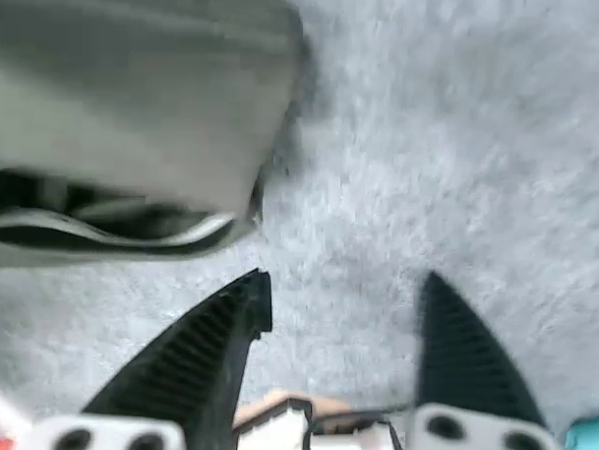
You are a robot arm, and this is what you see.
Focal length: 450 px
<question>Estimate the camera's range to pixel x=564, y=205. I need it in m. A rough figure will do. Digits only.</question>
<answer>0.17</answer>
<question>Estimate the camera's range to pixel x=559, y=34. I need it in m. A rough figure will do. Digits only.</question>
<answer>0.13</answer>
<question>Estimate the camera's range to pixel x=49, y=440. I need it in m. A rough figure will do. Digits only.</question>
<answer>0.07</answer>
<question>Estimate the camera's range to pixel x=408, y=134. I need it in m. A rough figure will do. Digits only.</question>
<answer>0.15</answer>
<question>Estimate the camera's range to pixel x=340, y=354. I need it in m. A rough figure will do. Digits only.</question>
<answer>0.24</answer>
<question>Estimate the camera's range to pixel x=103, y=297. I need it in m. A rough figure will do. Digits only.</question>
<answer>0.21</answer>
